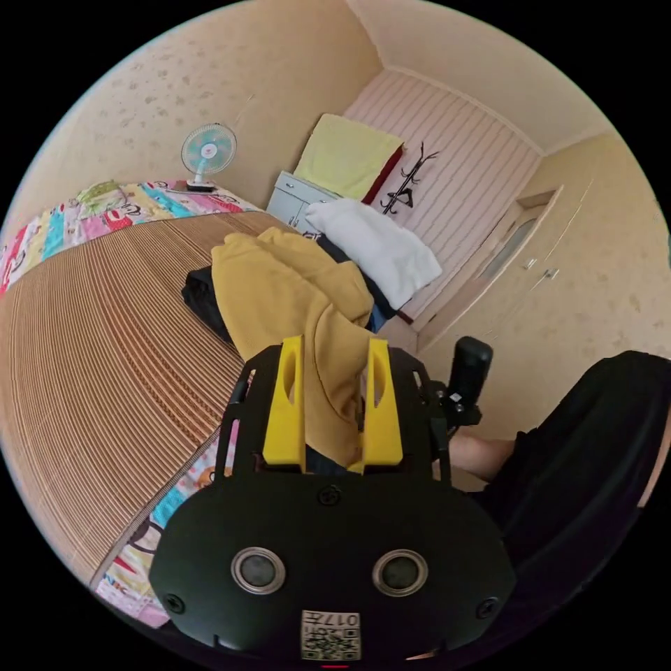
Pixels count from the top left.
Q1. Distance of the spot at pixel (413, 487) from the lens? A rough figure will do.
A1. Somewhere near 5 centimeters.

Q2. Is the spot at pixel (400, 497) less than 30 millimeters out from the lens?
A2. no

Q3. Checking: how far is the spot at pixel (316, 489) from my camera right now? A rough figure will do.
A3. About 5 centimeters from the camera.

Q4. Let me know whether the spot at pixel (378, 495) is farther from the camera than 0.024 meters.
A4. yes

